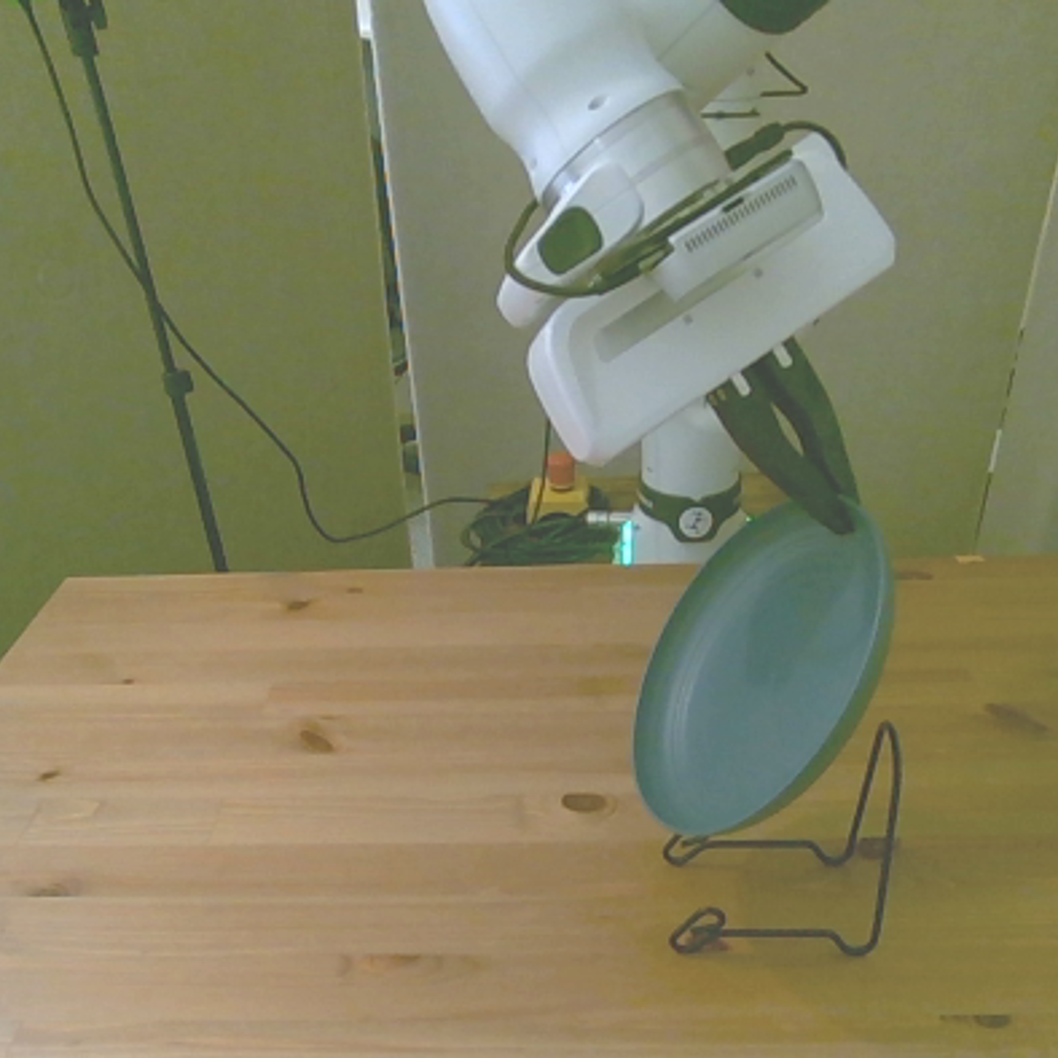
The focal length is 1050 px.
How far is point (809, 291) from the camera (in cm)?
52.1
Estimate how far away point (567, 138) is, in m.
0.483
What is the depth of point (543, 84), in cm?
47.9
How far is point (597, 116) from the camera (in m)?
0.476
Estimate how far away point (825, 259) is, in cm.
52.3
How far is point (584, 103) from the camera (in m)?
0.477
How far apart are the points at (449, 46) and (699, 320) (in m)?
0.177
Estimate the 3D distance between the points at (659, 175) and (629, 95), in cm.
3.8
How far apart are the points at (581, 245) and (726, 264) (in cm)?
8.0
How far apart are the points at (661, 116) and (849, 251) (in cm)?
11.9
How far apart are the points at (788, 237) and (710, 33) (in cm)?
10.7
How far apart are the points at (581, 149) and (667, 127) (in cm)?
4.1
